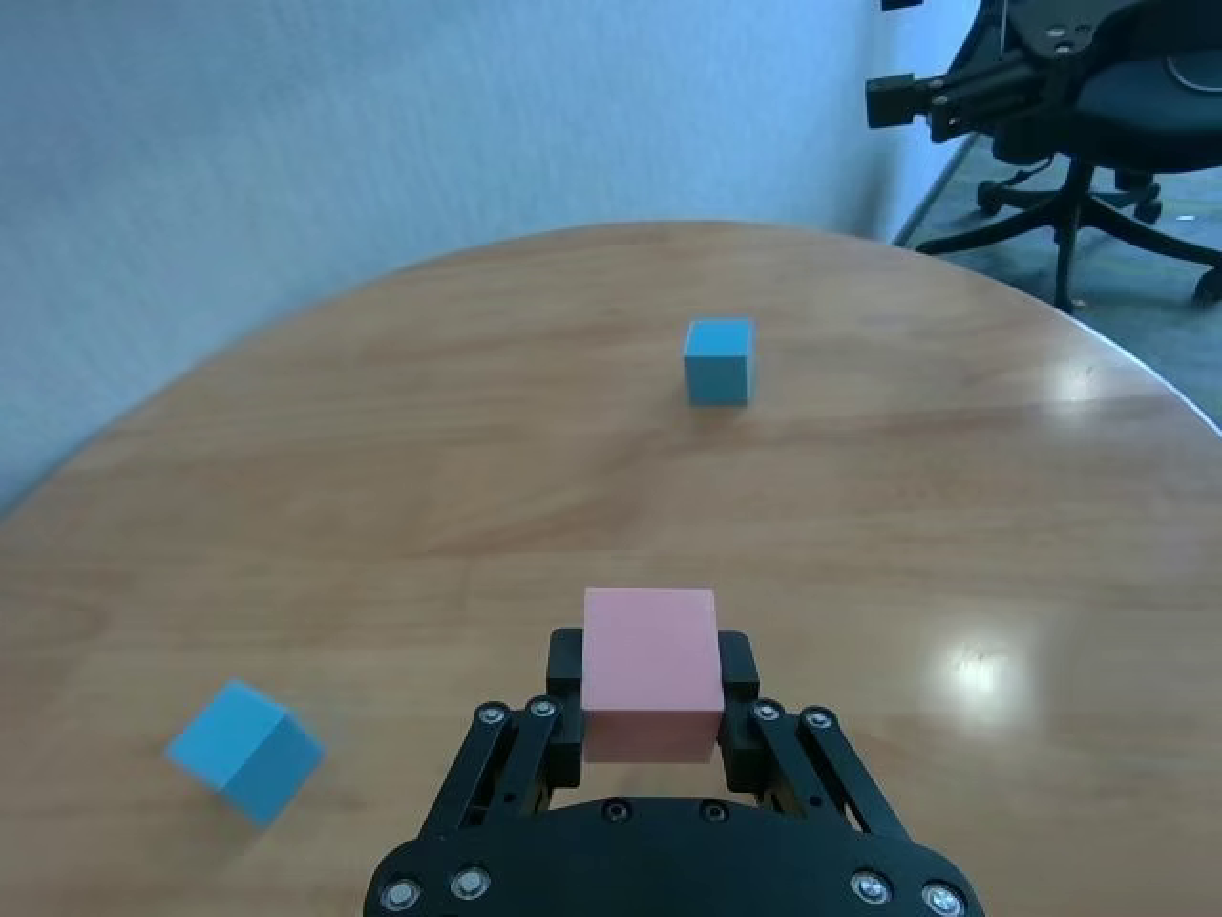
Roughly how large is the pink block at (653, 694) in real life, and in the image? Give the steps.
Physical size: about 3.7 cm
Edge pixels: (653, 589), (653, 761)
Size in the image = 761 - 589 = 172 px
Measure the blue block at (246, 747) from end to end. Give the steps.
Physical size: about 4.1 cm
Edge pixels: (200, 713), (298, 786)
Size in the image = sqrt((298 - 200)^2 + (786 - 713)^2) = 122 px
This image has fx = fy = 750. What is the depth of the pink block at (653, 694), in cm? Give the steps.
Distance from the camera = focal length * physical size / size in the image = 750 * 3.7 / 172 = 16.1 cm
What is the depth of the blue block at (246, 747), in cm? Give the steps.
Distance from the camera = focal length * physical size / size in the image = 750 * 4.1 / 122 = 25.2 cm
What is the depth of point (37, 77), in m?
0.382
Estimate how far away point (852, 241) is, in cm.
46.4
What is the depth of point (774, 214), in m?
1.199
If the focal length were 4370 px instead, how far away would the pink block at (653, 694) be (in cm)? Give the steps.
Distance from the camera = focal length * physical size / size in the image = 4370 * 3.7 / 172 = 94.0 cm
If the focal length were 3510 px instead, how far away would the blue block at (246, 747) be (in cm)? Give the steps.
Distance from the camera = focal length * physical size / size in the image = 3510 * 4.1 / 122 = 118.0 cm
